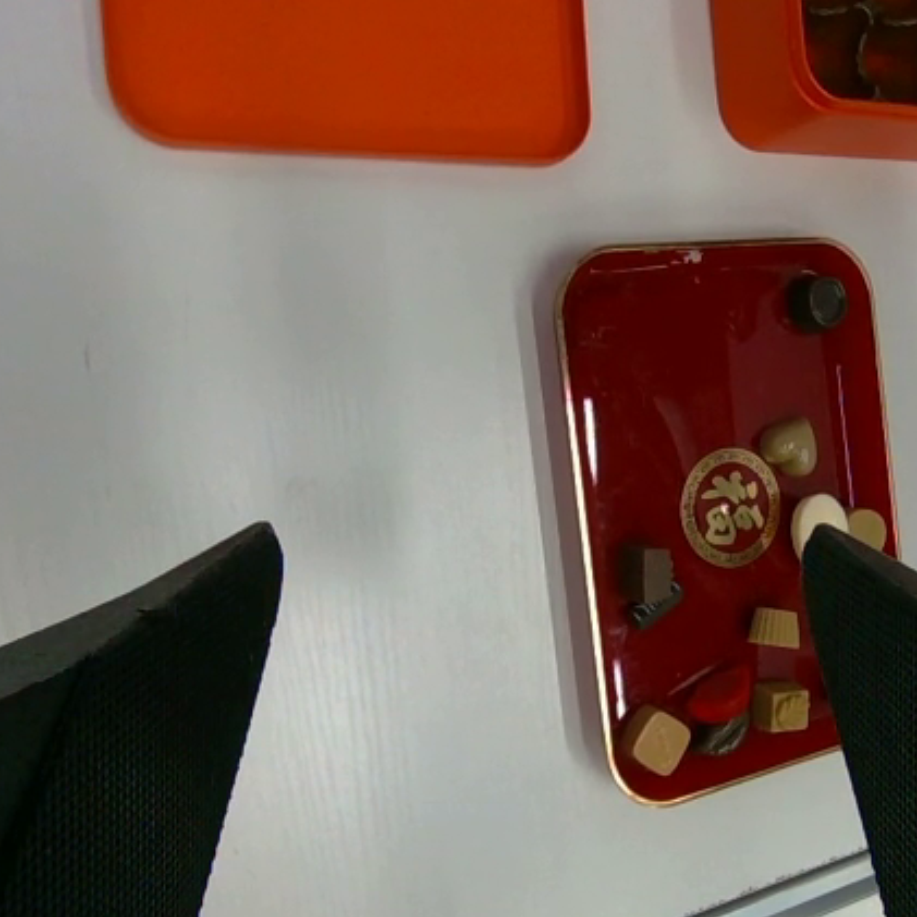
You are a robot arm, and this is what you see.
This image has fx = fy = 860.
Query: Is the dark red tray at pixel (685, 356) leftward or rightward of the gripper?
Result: From what I can see, right.
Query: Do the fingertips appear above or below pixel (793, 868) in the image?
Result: In the image, the fingertips are above pixel (793, 868).
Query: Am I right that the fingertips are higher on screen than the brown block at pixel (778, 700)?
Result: Yes.
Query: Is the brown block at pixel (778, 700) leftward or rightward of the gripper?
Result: From what I can see, right.
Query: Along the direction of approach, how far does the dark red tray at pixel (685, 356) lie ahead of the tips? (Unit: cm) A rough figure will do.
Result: 20 cm in the pointing direction.
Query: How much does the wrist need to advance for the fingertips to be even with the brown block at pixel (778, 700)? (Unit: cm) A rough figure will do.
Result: 8 cm along the approach axis.
